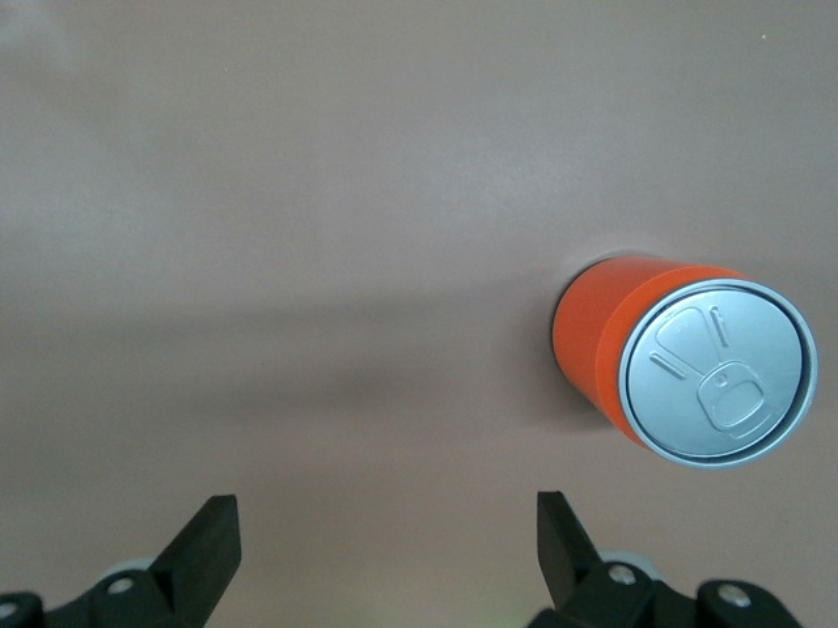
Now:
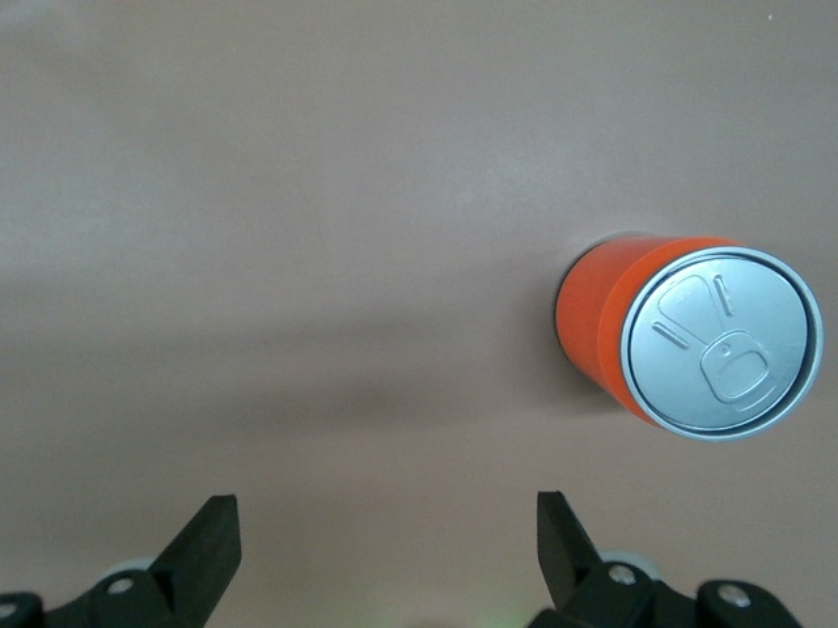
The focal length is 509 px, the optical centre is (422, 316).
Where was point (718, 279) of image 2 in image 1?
[714, 310]
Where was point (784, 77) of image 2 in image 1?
[779, 96]
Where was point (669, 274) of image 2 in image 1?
[666, 305]
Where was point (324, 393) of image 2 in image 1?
[322, 413]
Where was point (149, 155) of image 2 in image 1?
[142, 177]
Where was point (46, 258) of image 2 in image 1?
[38, 282]
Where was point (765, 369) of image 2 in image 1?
[760, 398]
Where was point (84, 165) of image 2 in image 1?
[75, 188]
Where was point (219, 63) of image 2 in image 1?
[211, 84]
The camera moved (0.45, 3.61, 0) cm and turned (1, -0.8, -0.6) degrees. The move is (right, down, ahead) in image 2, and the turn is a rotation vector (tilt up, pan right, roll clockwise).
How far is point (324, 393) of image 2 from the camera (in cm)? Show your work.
In image 1: (322, 413)
Lens distortion: small
Without the rotation = (322, 413) rotated by (-1, 0.8, 0.6) degrees = (328, 421)
Shift in y = 421 − 393 = 28 px
Pixels from centre = 421 − 316 = 105 px
Depth = (focal length × move down − pixels from centre × move ahead) ÷ shift = (509 × 3.61 − 105 × 0) ÷ 28 = (1837.49 − 0) ÷ 28 = 1837.49 ÷ 28 = 65.6 cm
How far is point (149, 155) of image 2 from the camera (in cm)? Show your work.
In image 1: (142, 177)
Lens distortion: small
Without the rotation = (142, 177) rotated by (-1, 0.8, 0.6) degrees = (154, 185)
Shift in y = 185 − 155 = 30 px
Pixels from centre = 185 − 316 = -131 px
Depth = (focal length × move down − pixels from centre × move ahead) ÷ shift = (509 × 3.61 − (-131) × 0) ÷ 30 = (1837.49 − 0) ÷ 30 = 1837.49 ÷ 30 = 61.2 cm
